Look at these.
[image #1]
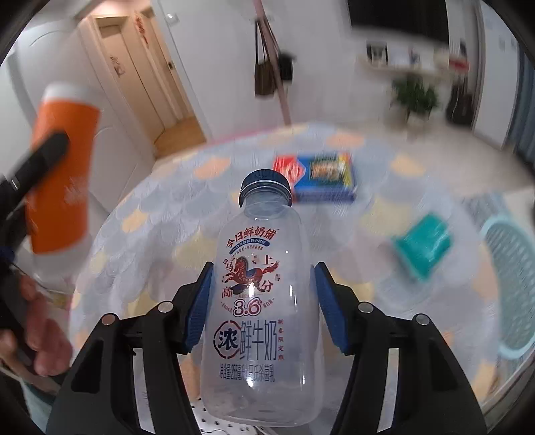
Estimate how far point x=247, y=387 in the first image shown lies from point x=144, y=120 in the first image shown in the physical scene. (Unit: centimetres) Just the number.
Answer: 299.8
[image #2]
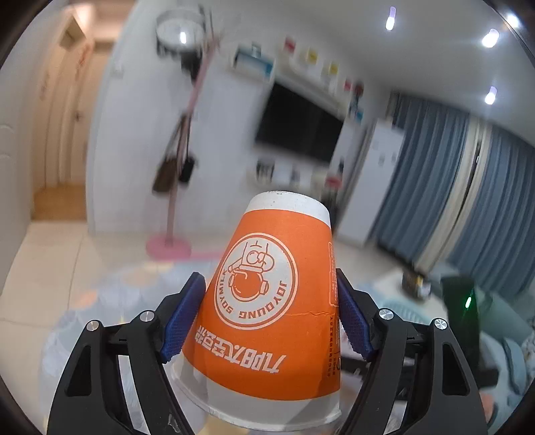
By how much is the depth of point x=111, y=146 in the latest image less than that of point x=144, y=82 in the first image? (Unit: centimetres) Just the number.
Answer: 96.0
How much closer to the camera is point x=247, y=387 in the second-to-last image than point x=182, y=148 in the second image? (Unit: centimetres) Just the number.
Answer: 110.9
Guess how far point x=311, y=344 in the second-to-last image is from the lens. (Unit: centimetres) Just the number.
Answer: 7.8
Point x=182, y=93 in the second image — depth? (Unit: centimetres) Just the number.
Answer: 116.8
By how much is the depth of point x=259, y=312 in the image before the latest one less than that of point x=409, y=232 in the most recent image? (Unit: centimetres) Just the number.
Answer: 224.3
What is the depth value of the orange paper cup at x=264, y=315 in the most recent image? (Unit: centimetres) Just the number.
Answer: 8.0
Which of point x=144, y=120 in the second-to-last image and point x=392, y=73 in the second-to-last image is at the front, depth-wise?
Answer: point x=392, y=73 in the second-to-last image
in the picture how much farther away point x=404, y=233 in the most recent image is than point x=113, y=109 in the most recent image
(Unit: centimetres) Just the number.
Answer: 142.7
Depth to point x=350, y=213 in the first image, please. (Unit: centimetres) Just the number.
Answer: 19.0
